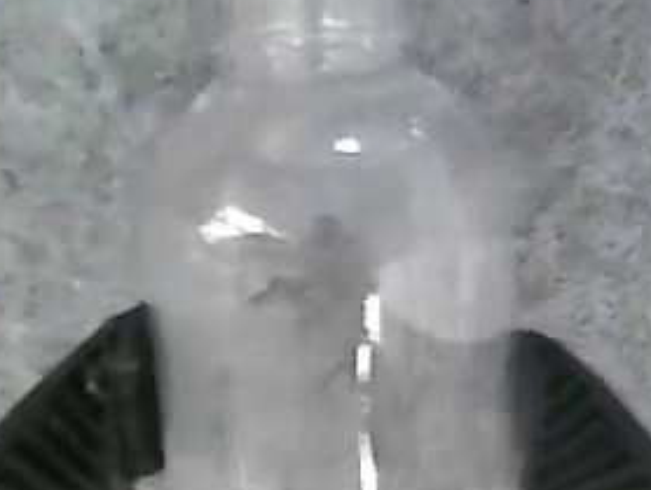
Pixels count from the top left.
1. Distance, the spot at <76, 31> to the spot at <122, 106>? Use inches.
~0.4 inches
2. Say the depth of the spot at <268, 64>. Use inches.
~4.8 inches
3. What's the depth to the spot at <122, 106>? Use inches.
~5.2 inches
